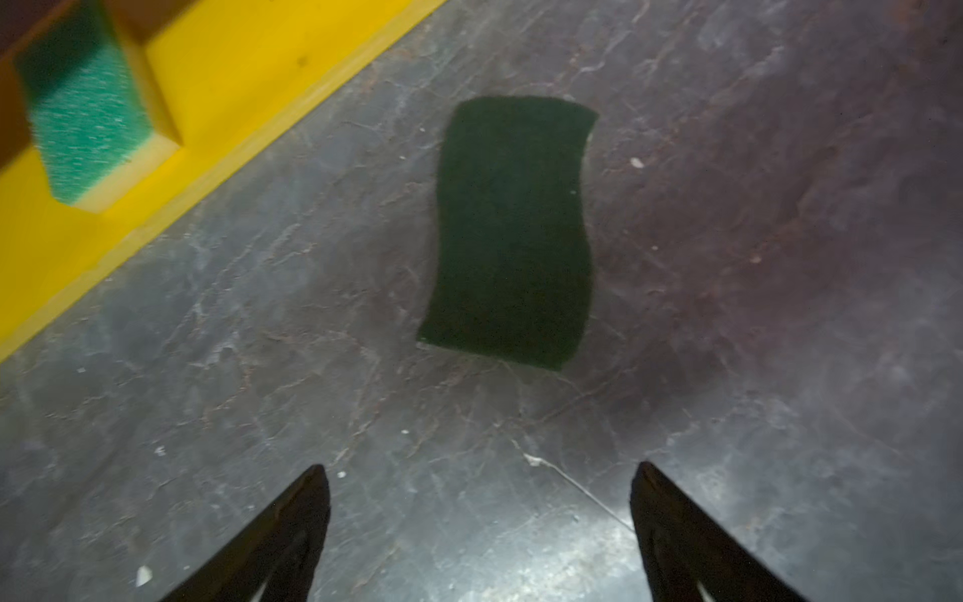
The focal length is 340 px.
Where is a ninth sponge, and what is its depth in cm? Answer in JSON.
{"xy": [513, 230], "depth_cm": 16.9}
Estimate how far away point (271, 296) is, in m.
0.191
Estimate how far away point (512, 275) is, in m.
0.165
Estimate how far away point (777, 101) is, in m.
0.155
